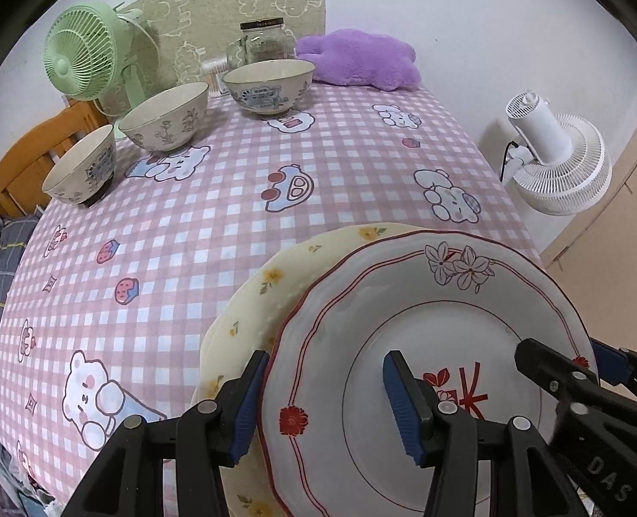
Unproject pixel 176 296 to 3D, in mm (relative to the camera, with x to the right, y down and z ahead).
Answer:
(-109, 26, 180)

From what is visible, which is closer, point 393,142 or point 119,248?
point 119,248

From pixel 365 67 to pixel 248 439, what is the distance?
0.502 metres

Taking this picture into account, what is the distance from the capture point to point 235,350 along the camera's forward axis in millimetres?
116

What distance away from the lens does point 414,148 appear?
0.935 ft

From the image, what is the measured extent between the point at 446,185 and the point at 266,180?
18.3cm

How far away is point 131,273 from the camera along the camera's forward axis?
19.2 cm

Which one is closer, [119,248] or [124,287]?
[124,287]

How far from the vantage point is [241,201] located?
0.761 feet

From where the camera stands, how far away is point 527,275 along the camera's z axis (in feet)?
0.377

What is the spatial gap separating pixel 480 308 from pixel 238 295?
0.135 metres

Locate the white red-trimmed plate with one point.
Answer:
[427, 374]

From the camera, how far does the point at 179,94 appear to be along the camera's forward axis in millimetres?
285

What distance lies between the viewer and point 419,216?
221mm

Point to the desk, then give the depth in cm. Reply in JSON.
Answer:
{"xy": [237, 202], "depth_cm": 23.1}

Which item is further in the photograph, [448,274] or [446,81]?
[446,81]

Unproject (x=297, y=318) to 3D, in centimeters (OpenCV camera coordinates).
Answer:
(-0.9, 2.5, 10.9)

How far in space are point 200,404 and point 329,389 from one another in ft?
0.182

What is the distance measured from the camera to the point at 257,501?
7.8cm
